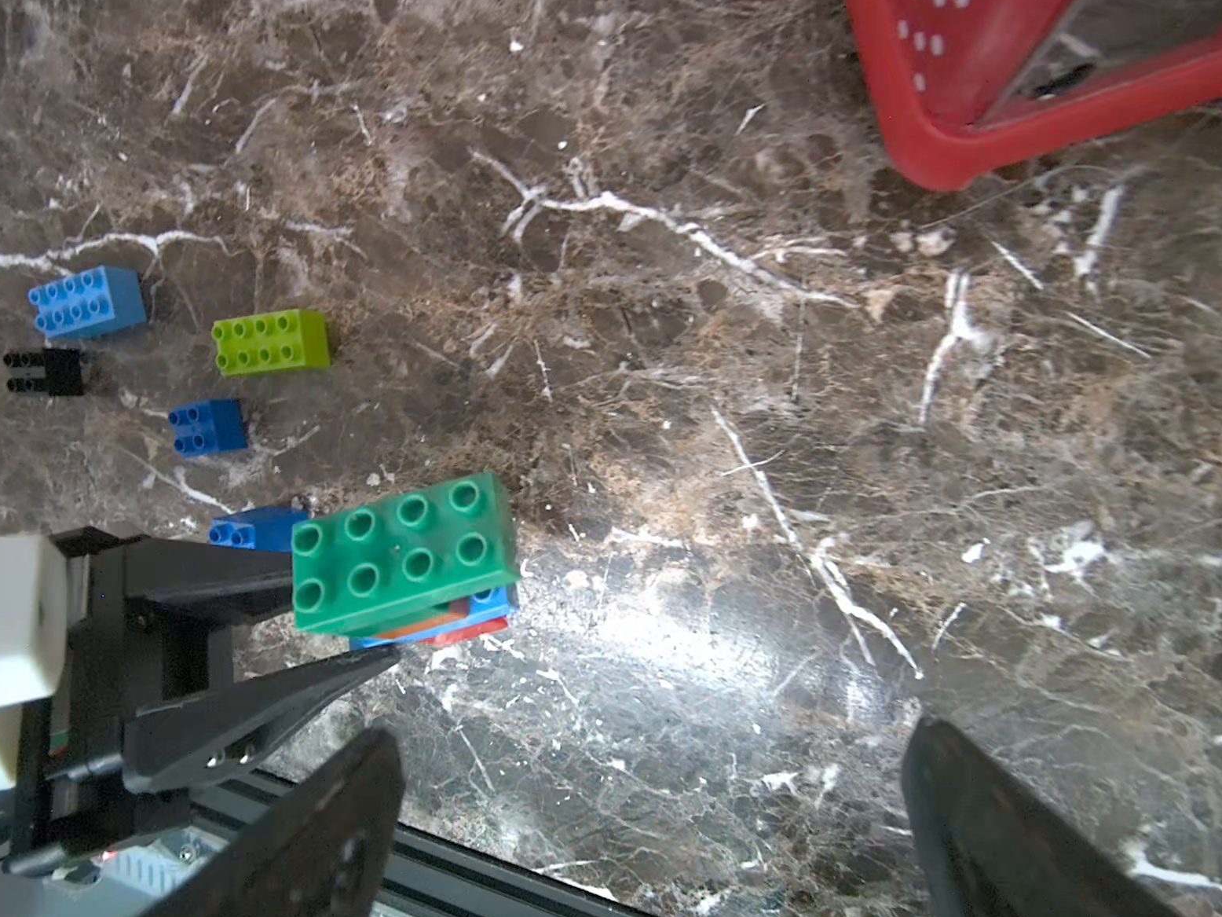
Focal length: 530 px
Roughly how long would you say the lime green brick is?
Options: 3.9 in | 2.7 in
2.7 in
